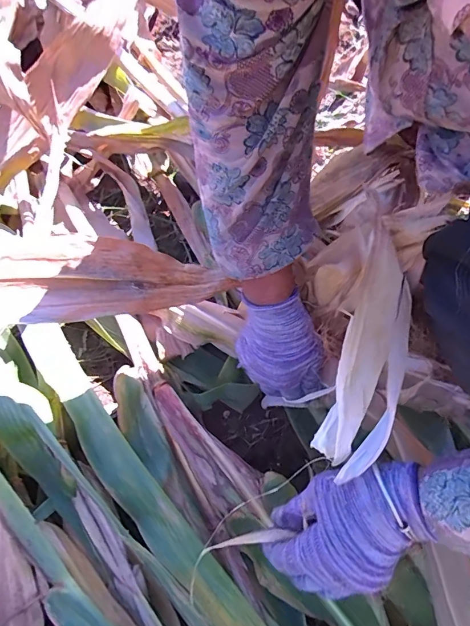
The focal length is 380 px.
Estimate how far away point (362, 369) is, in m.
0.30
